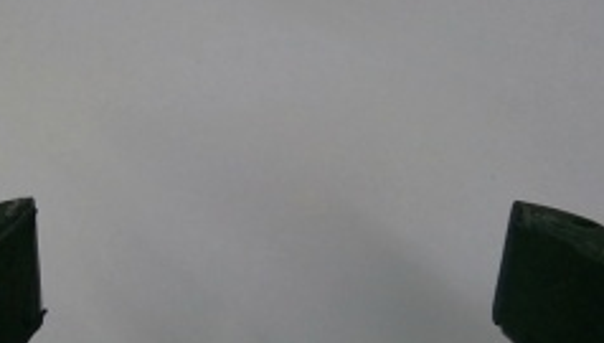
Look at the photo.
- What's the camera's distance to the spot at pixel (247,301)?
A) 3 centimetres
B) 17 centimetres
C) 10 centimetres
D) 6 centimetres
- B
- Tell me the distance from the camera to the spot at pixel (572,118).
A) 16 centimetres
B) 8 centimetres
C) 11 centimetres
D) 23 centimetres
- D
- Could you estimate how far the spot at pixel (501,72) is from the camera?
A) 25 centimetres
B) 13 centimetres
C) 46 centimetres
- A
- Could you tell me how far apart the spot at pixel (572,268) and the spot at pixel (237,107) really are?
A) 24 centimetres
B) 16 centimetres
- B
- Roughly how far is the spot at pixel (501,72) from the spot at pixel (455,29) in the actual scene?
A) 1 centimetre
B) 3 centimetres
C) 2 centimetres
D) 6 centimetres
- B
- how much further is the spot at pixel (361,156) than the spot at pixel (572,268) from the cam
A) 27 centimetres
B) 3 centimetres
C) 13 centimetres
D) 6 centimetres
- C
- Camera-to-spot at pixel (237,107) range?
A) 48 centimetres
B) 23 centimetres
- B
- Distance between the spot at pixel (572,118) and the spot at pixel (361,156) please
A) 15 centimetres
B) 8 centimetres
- B
